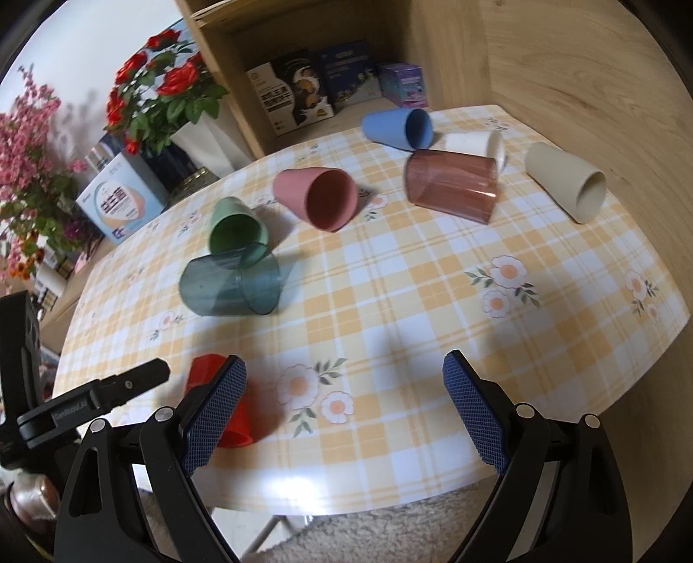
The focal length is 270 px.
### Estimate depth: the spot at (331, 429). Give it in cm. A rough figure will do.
18

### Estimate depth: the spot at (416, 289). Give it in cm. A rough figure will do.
23

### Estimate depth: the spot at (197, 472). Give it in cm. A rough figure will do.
18

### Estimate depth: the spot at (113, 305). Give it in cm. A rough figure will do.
39

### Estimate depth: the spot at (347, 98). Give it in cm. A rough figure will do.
65

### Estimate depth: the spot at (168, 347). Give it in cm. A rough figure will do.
28

